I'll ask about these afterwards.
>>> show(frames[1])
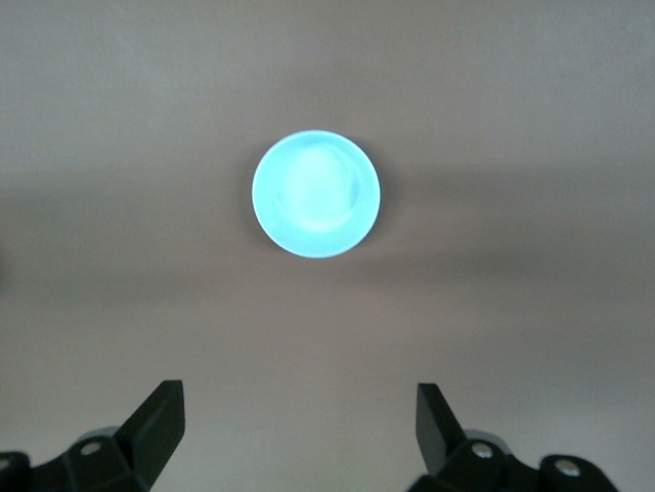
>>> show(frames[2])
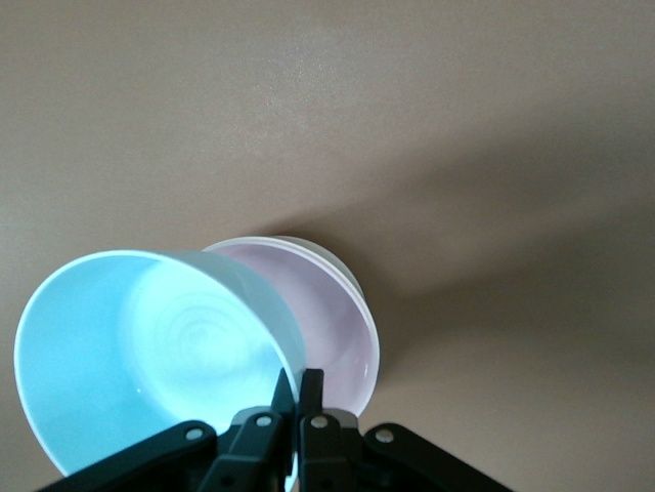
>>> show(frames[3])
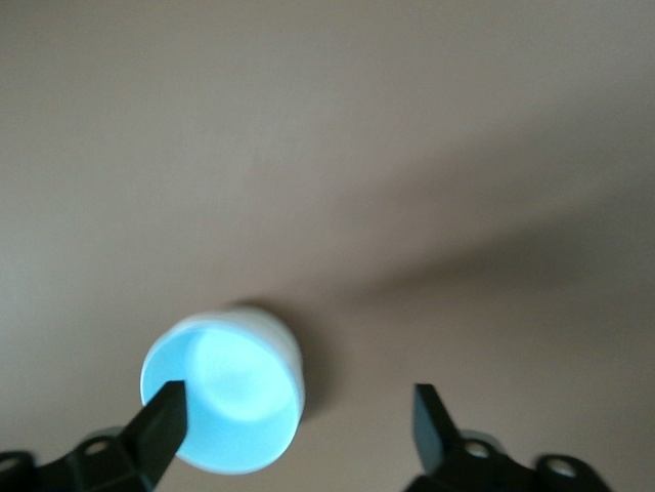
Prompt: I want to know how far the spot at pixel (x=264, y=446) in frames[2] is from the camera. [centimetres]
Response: about 10.4 cm

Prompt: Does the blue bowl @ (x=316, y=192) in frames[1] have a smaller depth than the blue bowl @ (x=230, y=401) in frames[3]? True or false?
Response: false

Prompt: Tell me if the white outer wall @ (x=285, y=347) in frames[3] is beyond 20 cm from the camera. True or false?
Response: true

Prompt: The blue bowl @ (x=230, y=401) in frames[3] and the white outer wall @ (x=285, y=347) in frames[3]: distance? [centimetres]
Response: about 7.2 cm

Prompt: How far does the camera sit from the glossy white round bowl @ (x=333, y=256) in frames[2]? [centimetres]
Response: about 22.7 cm

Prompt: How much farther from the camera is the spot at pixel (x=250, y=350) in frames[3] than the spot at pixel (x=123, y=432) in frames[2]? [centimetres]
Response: 13.5 cm

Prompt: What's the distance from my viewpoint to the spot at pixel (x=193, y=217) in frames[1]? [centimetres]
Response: about 42.1 cm

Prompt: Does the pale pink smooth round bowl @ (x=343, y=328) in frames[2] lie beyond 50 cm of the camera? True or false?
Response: false

